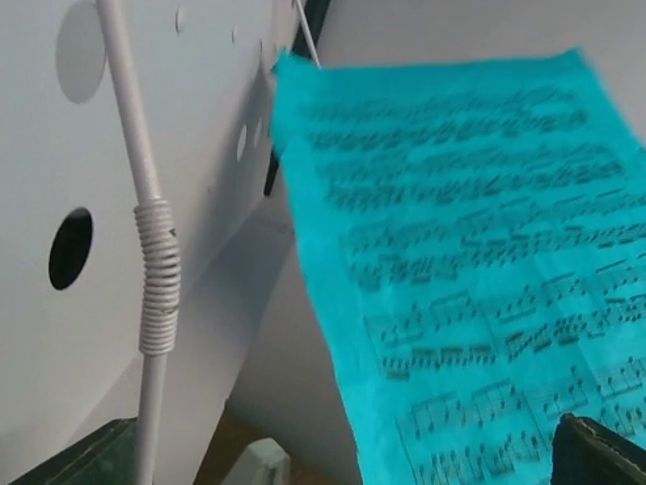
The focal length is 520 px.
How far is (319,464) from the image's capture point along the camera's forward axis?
93.2 centimetres

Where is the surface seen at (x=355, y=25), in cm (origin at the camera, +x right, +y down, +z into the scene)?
(5.7, -37.0, 88.6)

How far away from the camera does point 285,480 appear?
0.592 metres

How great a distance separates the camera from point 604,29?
731 mm

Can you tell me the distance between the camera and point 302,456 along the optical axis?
95.0cm

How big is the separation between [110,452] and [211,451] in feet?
2.735

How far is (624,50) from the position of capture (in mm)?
722

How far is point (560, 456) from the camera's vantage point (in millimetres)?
89

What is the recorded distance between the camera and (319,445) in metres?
0.934

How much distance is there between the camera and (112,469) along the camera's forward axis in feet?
0.264

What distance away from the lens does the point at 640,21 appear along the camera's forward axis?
713 mm

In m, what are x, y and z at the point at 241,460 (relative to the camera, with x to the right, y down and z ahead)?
(-0.091, 0.245, 0.572)

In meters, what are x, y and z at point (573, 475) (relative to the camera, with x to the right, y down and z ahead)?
(0.042, 0.039, 0.083)
